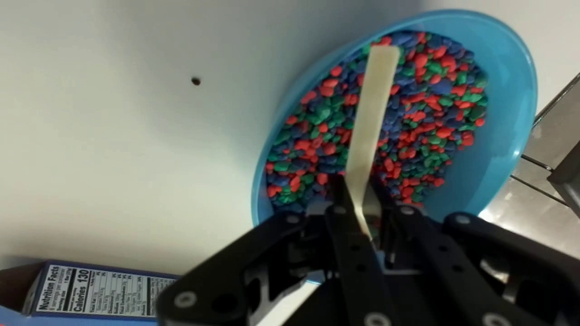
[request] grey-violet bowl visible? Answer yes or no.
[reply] no
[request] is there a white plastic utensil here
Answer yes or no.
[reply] yes
